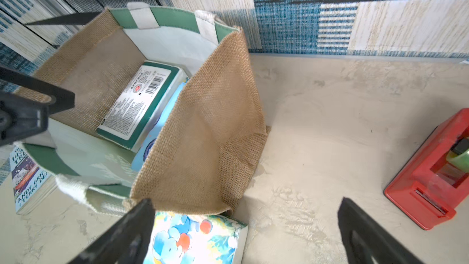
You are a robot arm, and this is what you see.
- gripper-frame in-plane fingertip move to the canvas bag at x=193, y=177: left: 6 centimeters, down: 8 centimeters
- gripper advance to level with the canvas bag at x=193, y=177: 10 centimeters
